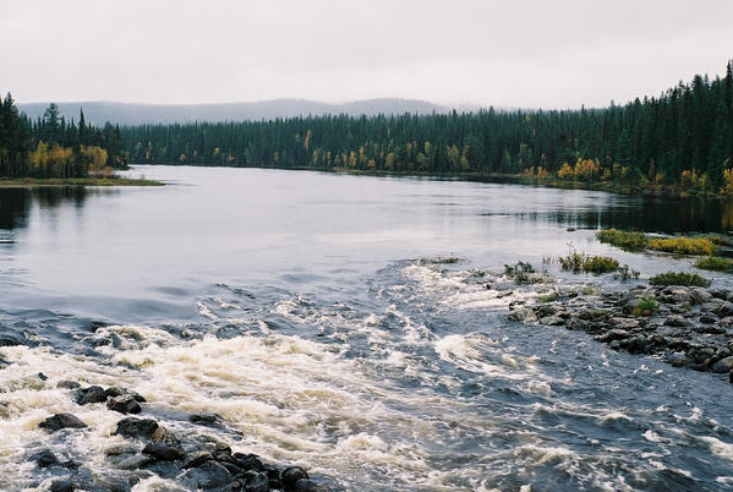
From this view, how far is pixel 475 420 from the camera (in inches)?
661

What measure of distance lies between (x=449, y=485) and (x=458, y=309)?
1711 centimetres

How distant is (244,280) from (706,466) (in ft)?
84.2

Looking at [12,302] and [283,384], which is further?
[12,302]

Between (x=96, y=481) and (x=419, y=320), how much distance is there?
56.1 feet

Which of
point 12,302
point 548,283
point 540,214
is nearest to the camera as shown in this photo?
point 12,302

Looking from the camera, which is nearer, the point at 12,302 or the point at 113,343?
the point at 113,343

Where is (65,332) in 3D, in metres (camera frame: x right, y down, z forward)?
(-10.70, 3.07, 23.61)

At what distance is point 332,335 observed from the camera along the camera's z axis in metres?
25.0

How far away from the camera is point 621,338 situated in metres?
24.1

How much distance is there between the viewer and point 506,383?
64.9 ft

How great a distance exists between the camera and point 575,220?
6951 centimetres

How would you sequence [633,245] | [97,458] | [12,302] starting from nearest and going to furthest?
[97,458] < [12,302] < [633,245]

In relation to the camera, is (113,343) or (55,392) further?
(113,343)

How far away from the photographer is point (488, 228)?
207ft

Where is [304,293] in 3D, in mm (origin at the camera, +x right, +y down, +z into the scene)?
(-3100, 2349, 33055)

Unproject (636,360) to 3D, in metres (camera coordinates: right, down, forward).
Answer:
(9.04, 3.83, 22.18)

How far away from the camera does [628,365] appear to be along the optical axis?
21.6 meters

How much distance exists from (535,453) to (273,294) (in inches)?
771

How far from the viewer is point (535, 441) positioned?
15480mm

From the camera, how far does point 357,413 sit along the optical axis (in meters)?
17.1

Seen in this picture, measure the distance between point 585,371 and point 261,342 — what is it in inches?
432

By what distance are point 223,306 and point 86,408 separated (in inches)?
513
